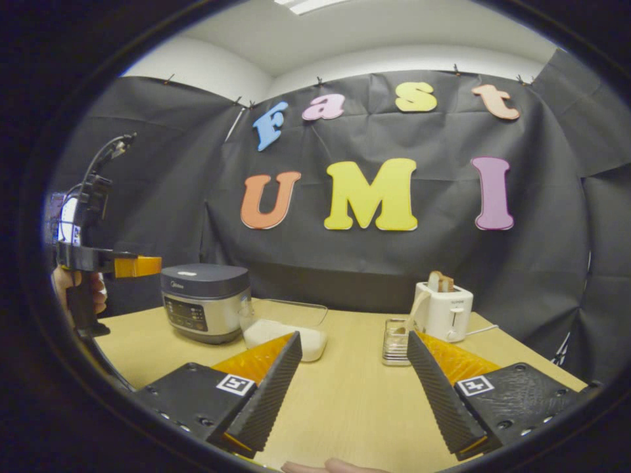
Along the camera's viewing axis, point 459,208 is 640 mm out.
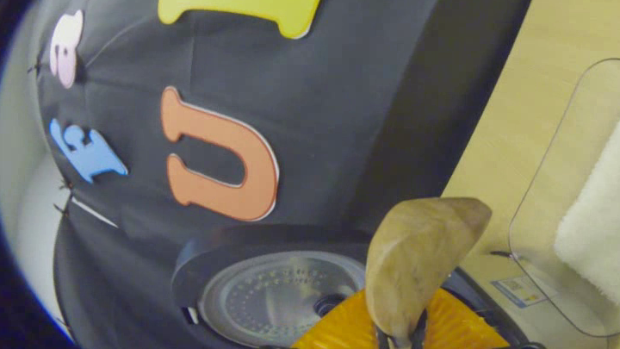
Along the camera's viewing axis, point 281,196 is 615 mm out.
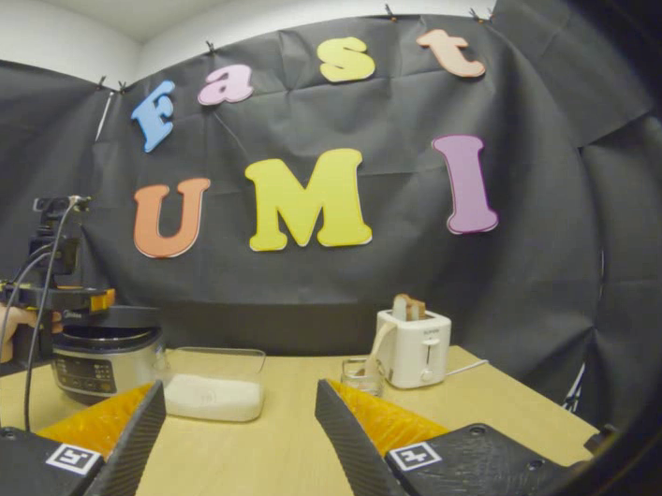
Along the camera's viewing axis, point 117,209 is 988 mm out.
